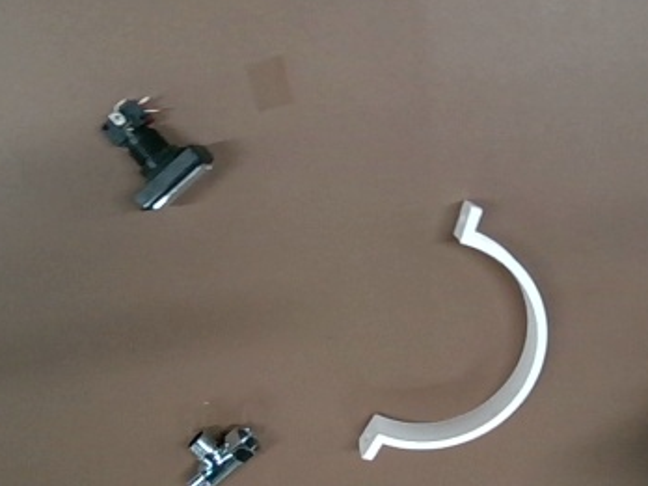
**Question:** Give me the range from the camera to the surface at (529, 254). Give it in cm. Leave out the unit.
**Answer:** 49.1

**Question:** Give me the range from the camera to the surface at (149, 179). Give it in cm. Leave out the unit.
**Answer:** 45.2

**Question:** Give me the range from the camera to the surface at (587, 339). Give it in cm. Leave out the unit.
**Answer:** 50.7

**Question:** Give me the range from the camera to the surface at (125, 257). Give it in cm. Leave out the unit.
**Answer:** 48.6

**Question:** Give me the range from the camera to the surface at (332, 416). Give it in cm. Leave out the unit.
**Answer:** 51.7

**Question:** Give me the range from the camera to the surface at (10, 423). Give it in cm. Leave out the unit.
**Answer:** 51.3

